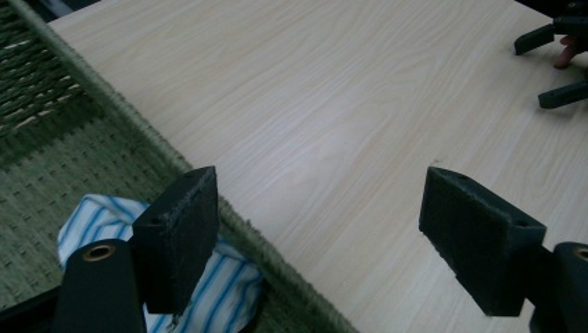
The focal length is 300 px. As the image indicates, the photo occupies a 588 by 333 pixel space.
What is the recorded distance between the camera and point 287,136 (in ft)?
0.98

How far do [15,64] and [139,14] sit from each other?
0.575ft

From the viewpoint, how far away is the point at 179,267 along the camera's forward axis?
2.77 inches

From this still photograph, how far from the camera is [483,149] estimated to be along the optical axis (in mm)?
313

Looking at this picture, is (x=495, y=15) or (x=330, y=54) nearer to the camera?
(x=330, y=54)

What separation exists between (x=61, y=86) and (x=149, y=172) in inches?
4.71

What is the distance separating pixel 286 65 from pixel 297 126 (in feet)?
0.29

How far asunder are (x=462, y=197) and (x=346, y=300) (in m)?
0.18

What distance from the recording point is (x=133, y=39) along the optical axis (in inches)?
13.84

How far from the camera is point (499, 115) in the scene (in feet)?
1.11

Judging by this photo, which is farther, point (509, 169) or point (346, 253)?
point (509, 169)

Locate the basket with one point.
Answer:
(83, 188)

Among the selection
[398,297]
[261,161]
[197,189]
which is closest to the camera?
[197,189]

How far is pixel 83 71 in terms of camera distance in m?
0.17

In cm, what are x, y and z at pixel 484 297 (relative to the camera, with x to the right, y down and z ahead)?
(4.7, 3.2, 7.3)

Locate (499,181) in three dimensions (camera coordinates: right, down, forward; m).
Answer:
(0.205, 0.015, 0.295)

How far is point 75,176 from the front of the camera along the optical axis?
0.26 metres

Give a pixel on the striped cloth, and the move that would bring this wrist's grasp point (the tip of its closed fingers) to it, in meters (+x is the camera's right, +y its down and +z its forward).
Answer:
(218, 285), offset (-0.059, 0.071, 0.082)

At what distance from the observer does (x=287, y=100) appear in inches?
12.72
